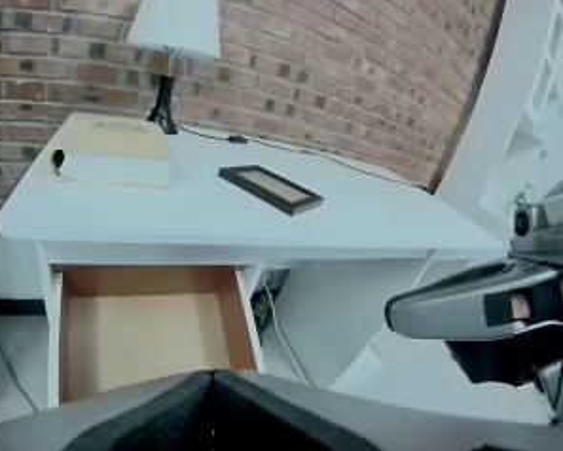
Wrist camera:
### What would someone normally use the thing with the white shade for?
It is a lamp, normally used to light up a room or desk.

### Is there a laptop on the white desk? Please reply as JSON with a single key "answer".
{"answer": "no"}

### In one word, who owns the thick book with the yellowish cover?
Unknown

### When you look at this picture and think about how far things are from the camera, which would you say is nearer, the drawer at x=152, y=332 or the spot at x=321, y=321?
drawer at x=152, y=332

